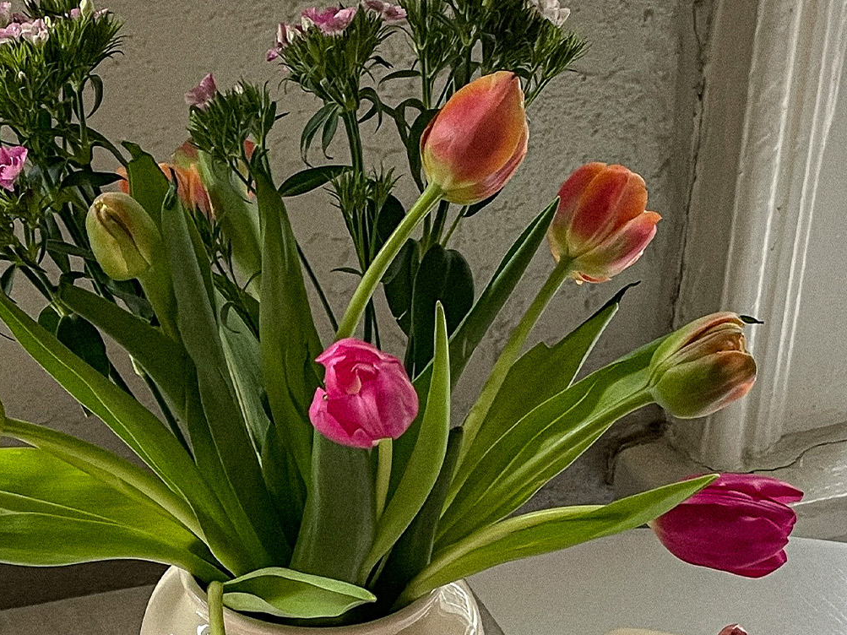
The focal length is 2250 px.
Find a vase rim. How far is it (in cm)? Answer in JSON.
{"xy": [316, 634], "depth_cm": 104.9}
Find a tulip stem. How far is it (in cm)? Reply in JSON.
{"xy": [510, 358], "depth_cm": 107.1}
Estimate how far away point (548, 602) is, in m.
1.523
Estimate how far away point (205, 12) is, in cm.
143.9
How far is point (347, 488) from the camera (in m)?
0.991
